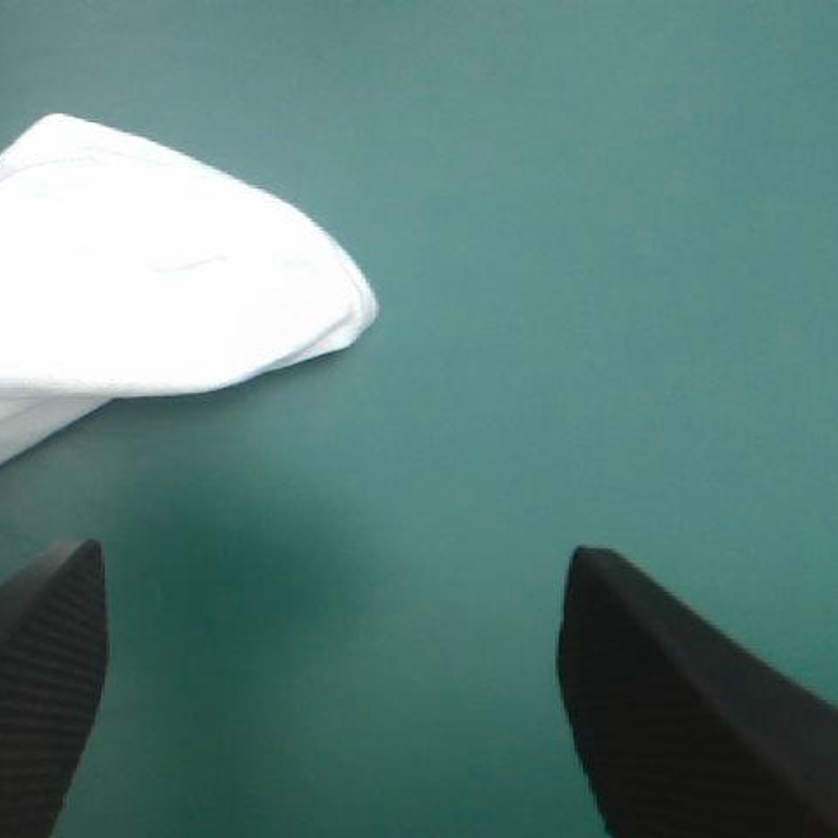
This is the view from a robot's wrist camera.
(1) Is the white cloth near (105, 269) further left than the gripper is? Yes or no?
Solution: Yes.
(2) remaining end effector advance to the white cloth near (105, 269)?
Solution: 12.1 centimetres.
